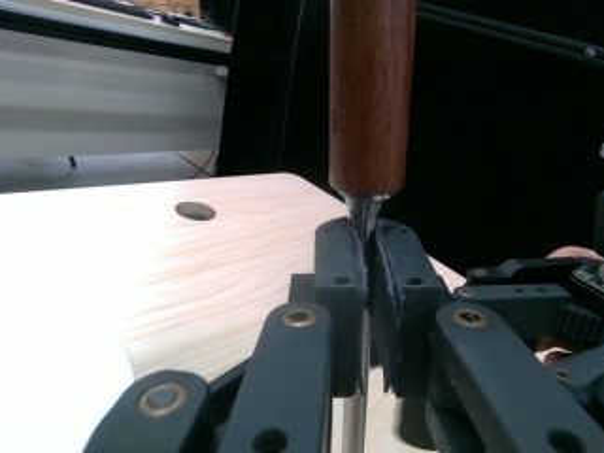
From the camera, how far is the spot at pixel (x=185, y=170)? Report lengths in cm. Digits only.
210.5
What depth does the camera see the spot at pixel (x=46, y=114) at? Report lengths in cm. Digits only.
134.1
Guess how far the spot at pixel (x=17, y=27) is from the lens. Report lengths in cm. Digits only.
85.5
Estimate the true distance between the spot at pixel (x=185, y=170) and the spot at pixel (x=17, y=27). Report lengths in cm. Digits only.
125.6
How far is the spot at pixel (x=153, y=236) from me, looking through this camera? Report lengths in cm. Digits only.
44.1
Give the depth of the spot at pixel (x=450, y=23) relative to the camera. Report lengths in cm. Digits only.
113.2
